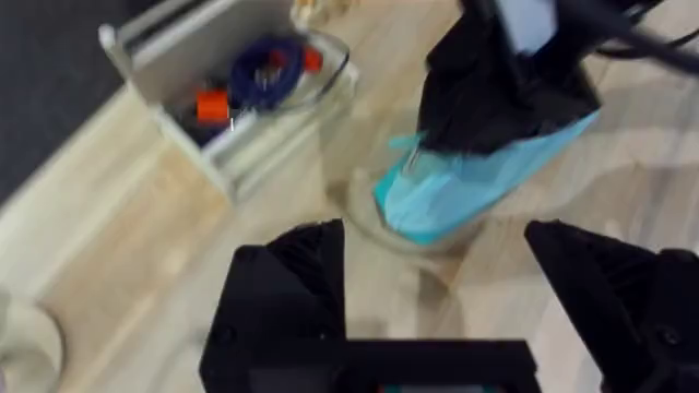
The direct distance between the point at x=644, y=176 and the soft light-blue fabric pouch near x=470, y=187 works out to 24.1 centimetres.
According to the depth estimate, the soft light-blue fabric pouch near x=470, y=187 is 35.9 centimetres from the camera.
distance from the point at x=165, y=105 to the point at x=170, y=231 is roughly 12.3 centimetres
